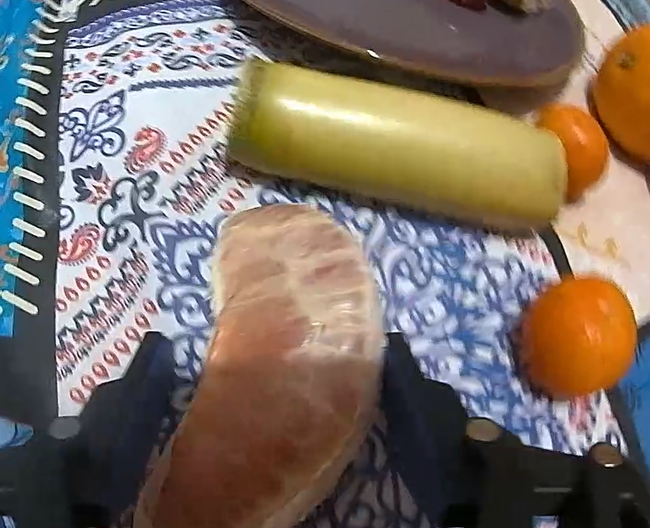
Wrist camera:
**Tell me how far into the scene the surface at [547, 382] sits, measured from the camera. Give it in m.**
~0.113 m

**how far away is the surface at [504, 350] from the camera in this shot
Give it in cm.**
~13.0 cm

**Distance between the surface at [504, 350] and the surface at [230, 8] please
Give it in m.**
~0.173 m

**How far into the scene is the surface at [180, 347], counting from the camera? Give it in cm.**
~11.8 cm

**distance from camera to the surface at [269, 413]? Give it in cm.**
~9.4 cm

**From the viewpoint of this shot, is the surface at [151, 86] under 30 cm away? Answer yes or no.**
yes

